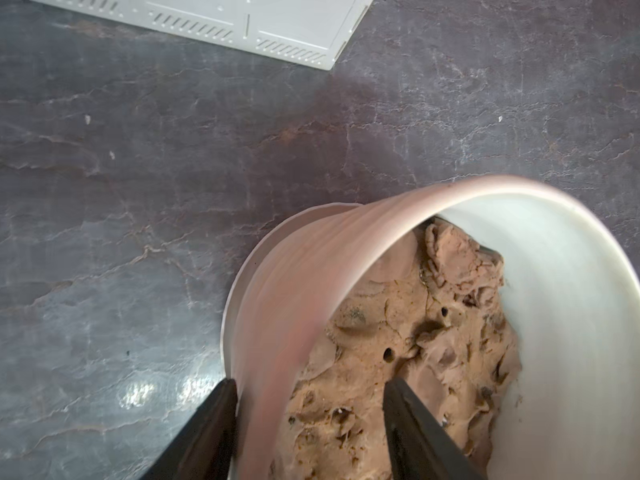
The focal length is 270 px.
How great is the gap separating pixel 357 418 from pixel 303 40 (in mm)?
261

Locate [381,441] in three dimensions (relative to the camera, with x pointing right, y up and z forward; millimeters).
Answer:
(33, -102, 148)

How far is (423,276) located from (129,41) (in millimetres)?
274

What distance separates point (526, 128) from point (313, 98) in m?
0.290

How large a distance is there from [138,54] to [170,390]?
255 millimetres

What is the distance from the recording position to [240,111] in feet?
0.774

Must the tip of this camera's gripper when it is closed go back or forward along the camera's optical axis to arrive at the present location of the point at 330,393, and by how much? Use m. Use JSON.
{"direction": "forward", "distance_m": 0.047}

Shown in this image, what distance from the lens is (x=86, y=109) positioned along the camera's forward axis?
19.8cm

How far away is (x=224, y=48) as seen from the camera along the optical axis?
0.759 ft

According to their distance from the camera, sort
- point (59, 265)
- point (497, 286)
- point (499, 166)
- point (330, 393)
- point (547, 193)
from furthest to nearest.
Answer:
point (499, 166) > point (59, 265) > point (497, 286) > point (330, 393) > point (547, 193)

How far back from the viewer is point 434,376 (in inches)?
6.17

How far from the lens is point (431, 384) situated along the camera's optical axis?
0.156m

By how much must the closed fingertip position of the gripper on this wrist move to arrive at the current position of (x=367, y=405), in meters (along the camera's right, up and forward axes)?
(0.029, -0.034, 0.052)

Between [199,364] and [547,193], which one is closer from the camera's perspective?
[547,193]

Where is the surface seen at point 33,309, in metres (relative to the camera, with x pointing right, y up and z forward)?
(-0.207, -0.047, 0.187)

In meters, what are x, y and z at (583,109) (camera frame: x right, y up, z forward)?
(0.373, 0.173, 0.393)

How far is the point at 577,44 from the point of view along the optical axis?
390mm

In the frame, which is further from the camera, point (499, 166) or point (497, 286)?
point (499, 166)

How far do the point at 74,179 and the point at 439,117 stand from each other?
0.350 m

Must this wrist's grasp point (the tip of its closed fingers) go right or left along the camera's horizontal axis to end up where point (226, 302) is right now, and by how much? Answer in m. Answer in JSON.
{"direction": "left", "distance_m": 0.078}

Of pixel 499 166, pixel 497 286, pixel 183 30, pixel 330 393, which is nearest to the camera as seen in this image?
pixel 330 393

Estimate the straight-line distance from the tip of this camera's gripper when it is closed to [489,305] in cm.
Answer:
13.1

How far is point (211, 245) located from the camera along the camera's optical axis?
0.747ft

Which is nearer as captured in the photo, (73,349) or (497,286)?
(497,286)

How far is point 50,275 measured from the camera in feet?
0.625

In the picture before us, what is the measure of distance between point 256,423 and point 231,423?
0.076ft

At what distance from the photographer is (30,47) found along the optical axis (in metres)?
0.186
